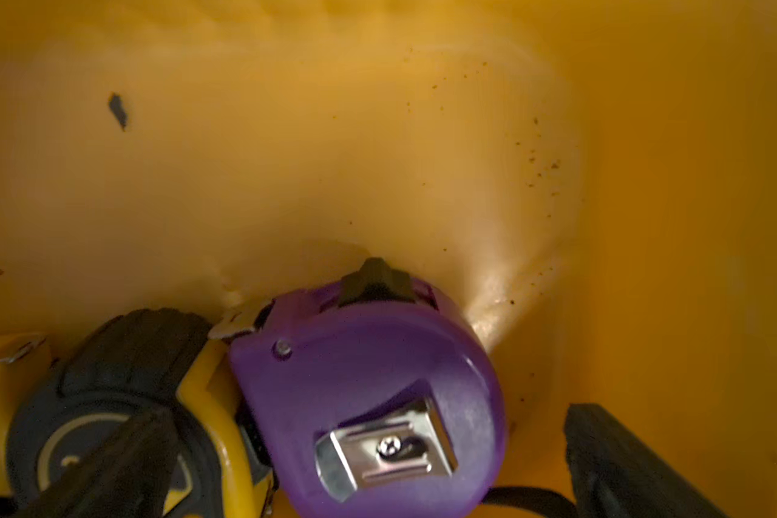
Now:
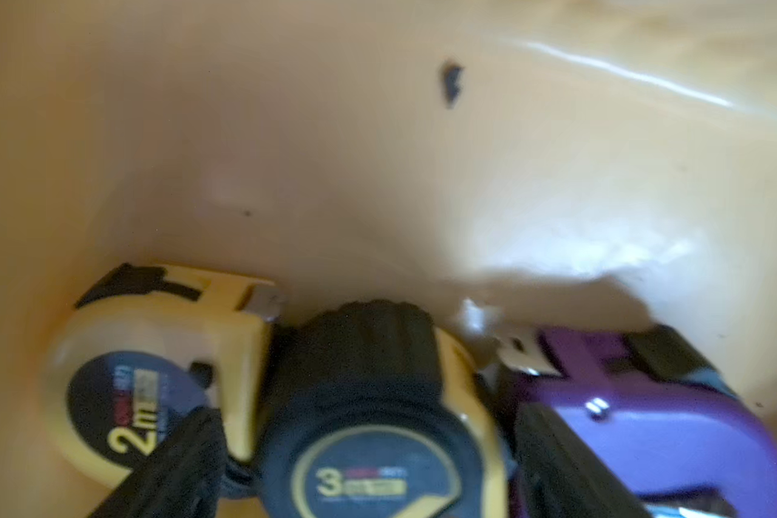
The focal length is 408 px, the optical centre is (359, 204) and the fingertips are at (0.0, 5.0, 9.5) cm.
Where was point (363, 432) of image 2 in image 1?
[79, 425]
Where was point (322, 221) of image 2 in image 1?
[66, 261]
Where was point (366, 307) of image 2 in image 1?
[114, 321]
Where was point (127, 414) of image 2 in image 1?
out of view
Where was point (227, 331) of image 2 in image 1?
out of view
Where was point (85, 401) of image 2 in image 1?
out of view
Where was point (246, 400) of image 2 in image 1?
[1, 438]
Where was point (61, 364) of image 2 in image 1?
out of view
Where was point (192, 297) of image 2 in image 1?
out of view
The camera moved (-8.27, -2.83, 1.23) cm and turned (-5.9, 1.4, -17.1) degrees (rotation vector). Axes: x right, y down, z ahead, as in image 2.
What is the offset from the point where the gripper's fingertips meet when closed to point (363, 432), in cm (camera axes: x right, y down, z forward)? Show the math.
Match in image 1: (79, 425)
Lens distortion: small
Corrected for the turn = (79, 425) rotated by (5.9, -1.4, 17.1) degrees = (29, 288)
Disparity in x = 29 - 363 = -334 px
Pixels from centre = 29 - 359 = -330 px
Depth = (focal length * move right - pixels from centre * move ahead) / disparity = (408 * (-8.27) - (-330) * 1.23) / (-334) = (-3374.16 - (-405.9)) / (-334) = -2968.26 / (-334) = 8.9 cm
Right of the camera ≈ 0.1 cm
Down from the camera ≈ 4.6 cm
Offset = (right, down, depth) - fingertips = (0.1, 4.6, 8.9) - (0.0, 5.0, 9.5) = (0.1, -0.4, -0.6) cm
Would the fingertips close on that exact spot? yes
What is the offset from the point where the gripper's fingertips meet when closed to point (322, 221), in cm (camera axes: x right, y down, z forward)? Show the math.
Match in image 1: (66, 261)
Lens distortion: small
Corrected for the turn = (66, 261) rotated by (5.9, -1.4, 17.1) degrees = (52, 128)
Disparity in x = 52 - 322 = -270 px
Pixels from centre = 52 - 359 = -307 px
Depth = (focal length * move right - pixels from centre * move ahead) / disparity = (408 * (-8.27) - (-307) * 1.23) / (-270) = (-3374.16 - (-377.61)) / (-270) = -2996.55 / (-270) = 11.1 cm
Right of the camera = (x - centre x) * depth / focal length = (322 - 359) * 11.1 / 408 = -1.0 cm
Down from the camera = (y - centre y) * depth / focal length = (221 - 204) * 11.1 / 408 = 0.5 cm
Offset = (right, down, depth) - fingertips = (-1.0, 0.5, 11.1) - (0.0, 5.0, 9.5) = (-1.0, -4.5, 1.6) cm
Would the fingertips close on that exact spot? no
